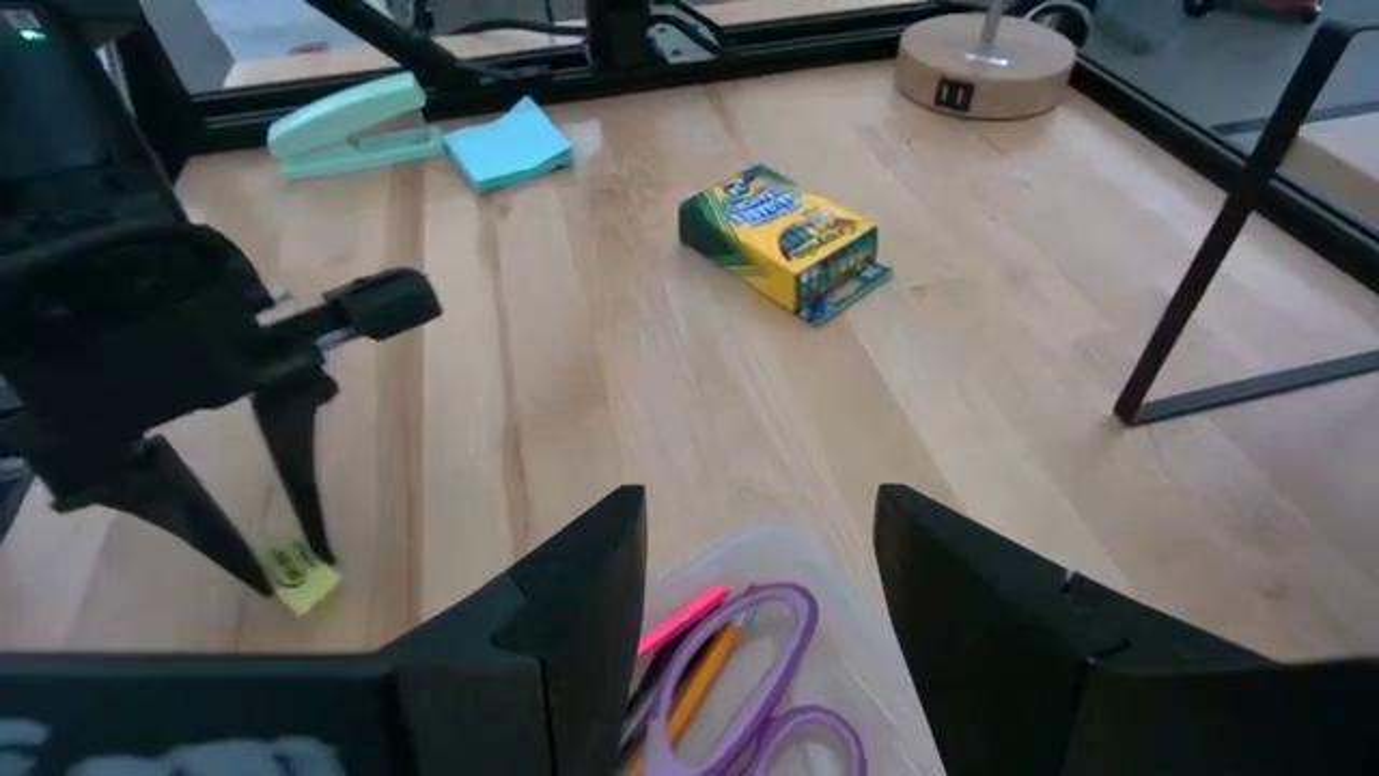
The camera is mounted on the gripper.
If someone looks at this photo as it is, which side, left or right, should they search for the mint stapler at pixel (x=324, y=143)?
Left
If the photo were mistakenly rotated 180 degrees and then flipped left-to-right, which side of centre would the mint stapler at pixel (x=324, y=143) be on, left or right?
Left
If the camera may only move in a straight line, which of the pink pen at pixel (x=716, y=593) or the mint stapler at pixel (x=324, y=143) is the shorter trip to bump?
The pink pen
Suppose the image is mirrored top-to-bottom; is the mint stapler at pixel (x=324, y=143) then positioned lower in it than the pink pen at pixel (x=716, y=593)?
Yes
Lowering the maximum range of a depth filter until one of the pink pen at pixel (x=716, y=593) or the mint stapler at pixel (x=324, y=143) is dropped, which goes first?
The mint stapler
